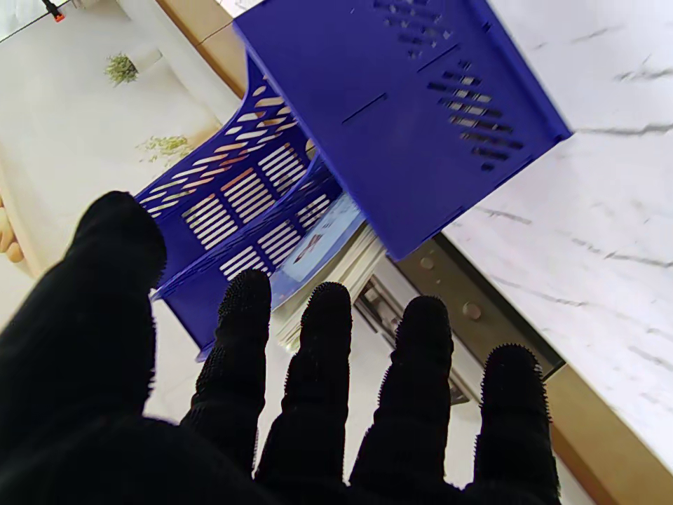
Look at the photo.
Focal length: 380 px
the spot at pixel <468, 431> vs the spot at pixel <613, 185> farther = the spot at pixel <468, 431>
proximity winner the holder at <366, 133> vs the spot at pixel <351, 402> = the holder at <366, 133>
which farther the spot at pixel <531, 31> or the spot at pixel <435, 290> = the spot at pixel <435, 290>
